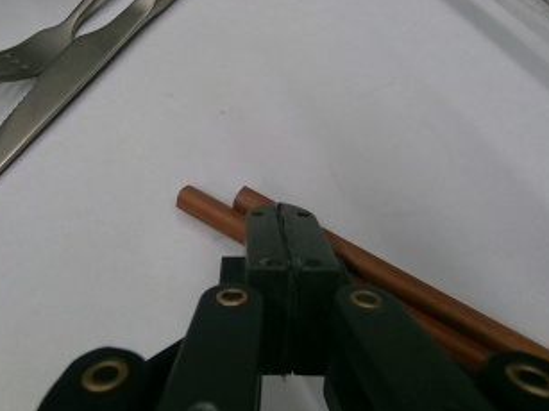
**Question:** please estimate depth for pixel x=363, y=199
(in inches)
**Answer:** 4.9 inches

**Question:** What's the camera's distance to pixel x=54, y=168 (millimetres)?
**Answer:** 130 millimetres

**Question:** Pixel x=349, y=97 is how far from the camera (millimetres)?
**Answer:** 141 millimetres

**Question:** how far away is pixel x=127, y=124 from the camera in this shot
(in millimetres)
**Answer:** 137 millimetres

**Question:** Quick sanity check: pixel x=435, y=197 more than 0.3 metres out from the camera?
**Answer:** no

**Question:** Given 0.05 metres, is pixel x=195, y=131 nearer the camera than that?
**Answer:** no

